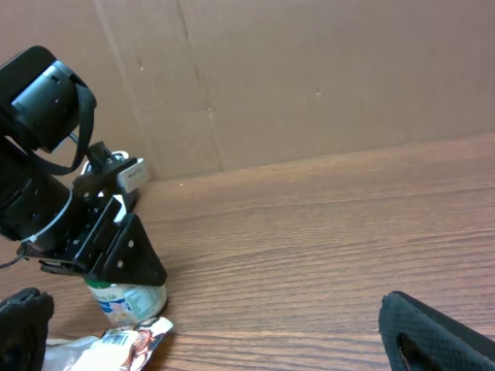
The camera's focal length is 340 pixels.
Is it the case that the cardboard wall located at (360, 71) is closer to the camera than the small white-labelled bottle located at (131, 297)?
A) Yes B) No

B

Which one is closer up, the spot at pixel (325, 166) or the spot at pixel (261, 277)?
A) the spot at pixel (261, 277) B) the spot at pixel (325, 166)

A

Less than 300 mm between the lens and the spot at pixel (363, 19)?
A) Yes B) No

B

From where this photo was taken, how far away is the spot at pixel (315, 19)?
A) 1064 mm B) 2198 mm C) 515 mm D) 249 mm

C

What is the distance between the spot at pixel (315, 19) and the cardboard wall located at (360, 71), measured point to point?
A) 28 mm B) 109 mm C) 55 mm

B

